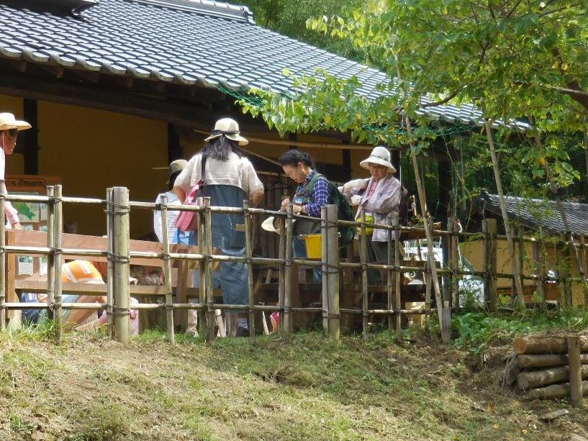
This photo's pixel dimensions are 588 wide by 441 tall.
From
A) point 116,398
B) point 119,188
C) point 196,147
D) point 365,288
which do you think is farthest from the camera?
point 196,147

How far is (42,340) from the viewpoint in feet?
19.8

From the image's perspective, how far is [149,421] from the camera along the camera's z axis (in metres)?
5.36

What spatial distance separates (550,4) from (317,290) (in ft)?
11.0

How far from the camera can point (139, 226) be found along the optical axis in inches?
426

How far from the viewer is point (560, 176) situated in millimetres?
9185

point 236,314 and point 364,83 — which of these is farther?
point 364,83

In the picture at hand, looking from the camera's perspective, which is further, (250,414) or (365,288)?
(365,288)

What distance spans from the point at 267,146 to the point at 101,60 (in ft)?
10.9

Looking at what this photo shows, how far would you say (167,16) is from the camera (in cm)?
1409

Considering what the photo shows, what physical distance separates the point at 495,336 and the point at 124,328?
356 centimetres

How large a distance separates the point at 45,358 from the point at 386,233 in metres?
3.87

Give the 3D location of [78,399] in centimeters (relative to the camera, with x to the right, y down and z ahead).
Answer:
(-132, 110, 529)

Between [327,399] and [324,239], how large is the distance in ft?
5.71

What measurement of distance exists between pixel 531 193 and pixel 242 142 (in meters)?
3.14

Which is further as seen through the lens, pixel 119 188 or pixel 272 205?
pixel 272 205

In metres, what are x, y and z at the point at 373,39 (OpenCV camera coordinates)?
(0.74, -1.71, 8.18)

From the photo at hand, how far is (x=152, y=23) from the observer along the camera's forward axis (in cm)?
1294

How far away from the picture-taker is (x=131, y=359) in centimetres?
614

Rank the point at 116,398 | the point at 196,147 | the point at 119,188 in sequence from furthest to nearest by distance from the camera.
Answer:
the point at 196,147
the point at 119,188
the point at 116,398

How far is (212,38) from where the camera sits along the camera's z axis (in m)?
12.8

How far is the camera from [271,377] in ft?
21.6

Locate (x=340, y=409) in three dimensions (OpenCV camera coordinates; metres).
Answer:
(0.34, 1.38, 6.33)
